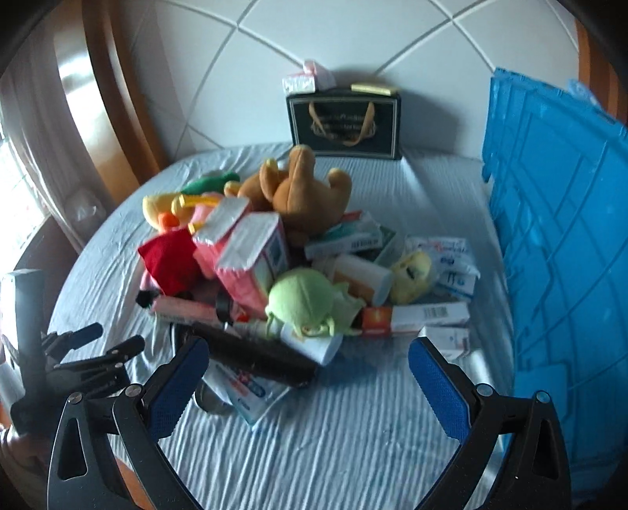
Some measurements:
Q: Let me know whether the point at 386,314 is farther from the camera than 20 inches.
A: No
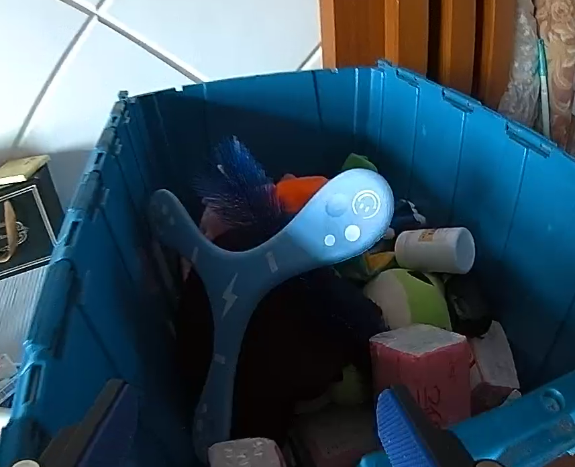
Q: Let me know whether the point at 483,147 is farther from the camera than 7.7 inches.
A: Yes
